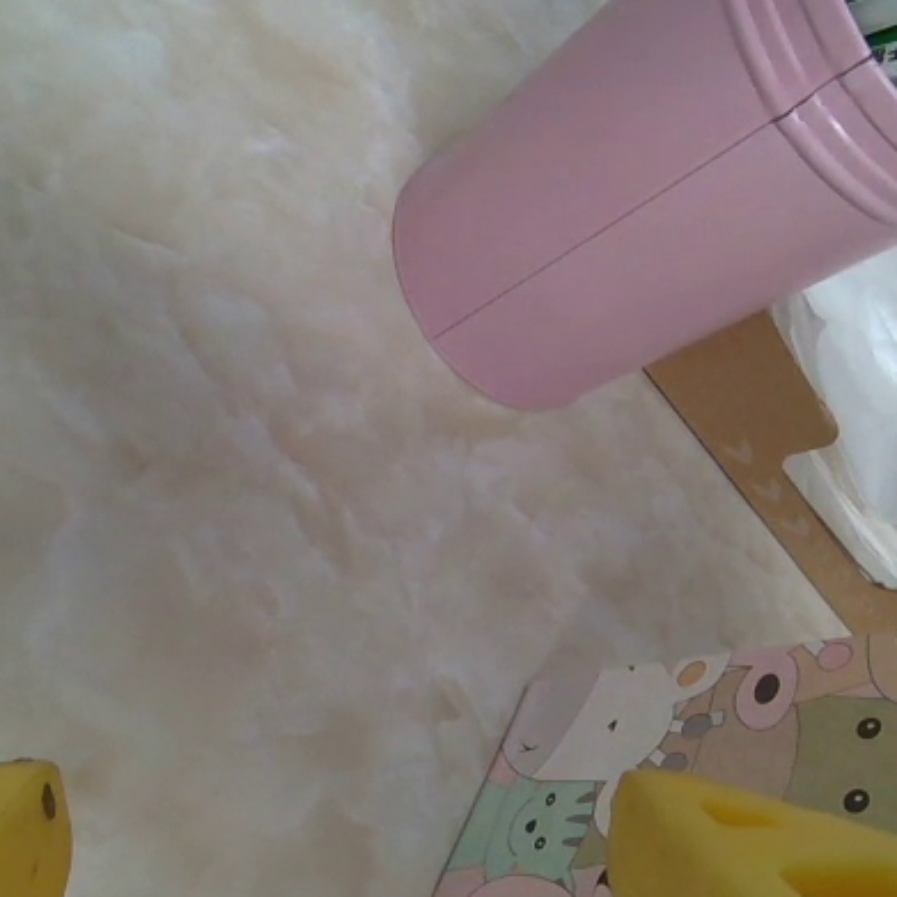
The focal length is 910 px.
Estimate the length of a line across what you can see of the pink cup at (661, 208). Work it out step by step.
True size ≈ 15.4 cm
Endpoints: (457, 371), (867, 46)
Size in pixels = sqrt((867 - 457)^2 + (371 - 46)^2) = 523 px
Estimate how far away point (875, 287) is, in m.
0.409
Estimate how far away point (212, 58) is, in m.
0.299
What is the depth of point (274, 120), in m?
0.306
